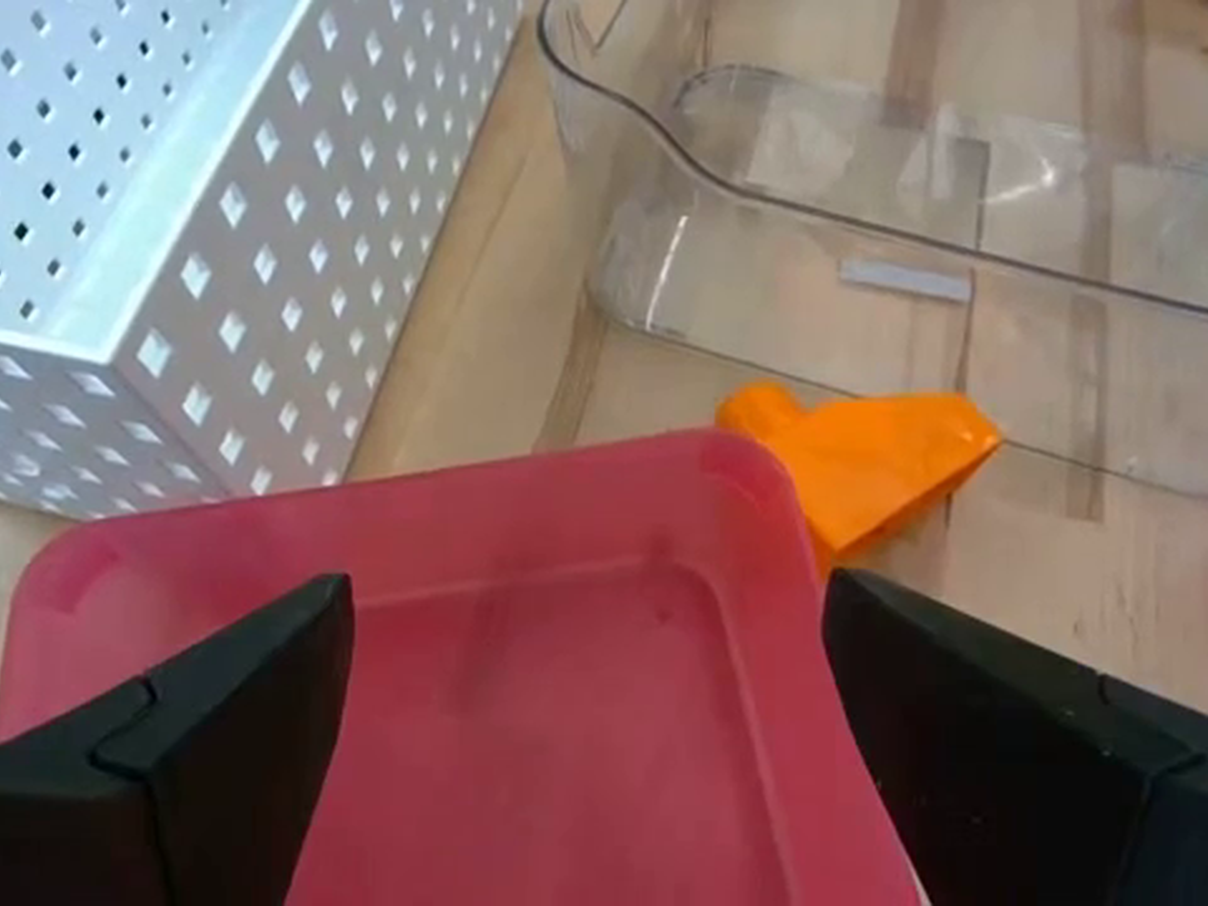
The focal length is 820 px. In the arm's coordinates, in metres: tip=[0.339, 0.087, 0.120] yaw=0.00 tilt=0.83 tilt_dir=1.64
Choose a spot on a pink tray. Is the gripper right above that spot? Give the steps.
Pink tray: at (595, 756)
Where the gripper would land: (598, 750)
Error right in the image ~ -0.001 m
Error up in the image ~ -0.002 m
Image right, in the arm's axes = (cos(yaw), sin(yaw)) = (cos(0.00), sin(0.00)) = (1.000, 0.000)
Image up, in the arm's axes = (-sin(yaw), cos(yaw)) = (0.000, 1.000)
Move = error right * image right + error up * image up = -0.001 * (1.000, 0.000) + (-0.002) * (0.000, 1.000) = (-0.001, -0.002) m
Goal = tip + move = (0.339, 0.087) + (-0.001, -0.002) = (0.338, 0.085) m
Length of the move = sqrt((-0.001)**2 + (-0.002)**2) = 0.002 m
Lined up (within 0.02 m)? 0.002 < 0.02, so yes
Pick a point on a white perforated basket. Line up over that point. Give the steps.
White perforated basket: at (74, 210)
Where the gripper would land: (598, 750)
Error right in the image ~ -0.194 m
Error up in the image ~ 0.199 m
Image right, in the arm's axes = (cos(yaw), sin(yaw)) = (cos(0.00), sin(0.00)) = (1.000, 0.000)
Image up, in the arm's axes = (-sin(yaw), cos(yaw)) = (0.000, 1.000)
Move = error right * image right + error up * image up = -0.194 * (1.000, 0.000) + 0.199 * (0.000, 1.000) = (-0.194, 0.199) m
Goal = tip + move = (0.339, 0.087) + (-0.194, 0.199) = (0.145, 0.286) m
Length of the move = sqrt((-0.194)**2 + 0.199**2) = 0.278 m
Lined up to begin with (within 0.02 m)? 0.278 >= 0.02, so no
